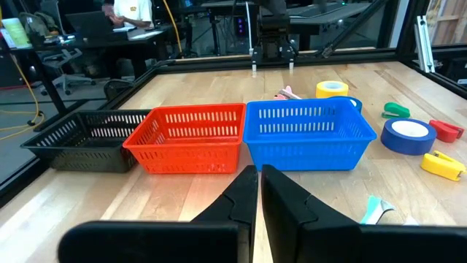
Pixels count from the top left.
An arm moving in from the image's right side grabs the first object it reaches horizontally. Which is it, the blue tape roll at <407, 135> or the yellow tape roll at <330, 88>? -> the blue tape roll
With x counting up from the image's left edge, would assigning the yellow tape roll at <330, 88>'s x to the blue tape roll at <407, 135> by mistake give an x that is too small or too large? -> too small
